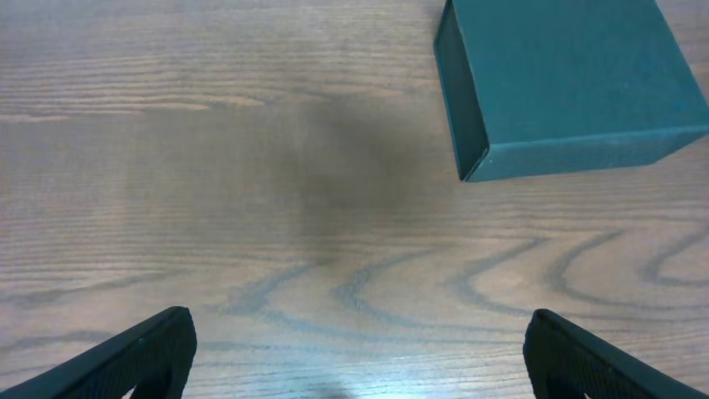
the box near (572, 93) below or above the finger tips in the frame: above
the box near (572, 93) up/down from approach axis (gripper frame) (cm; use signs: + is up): 1.8
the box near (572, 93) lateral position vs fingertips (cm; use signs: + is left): -19.0
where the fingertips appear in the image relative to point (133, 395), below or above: above
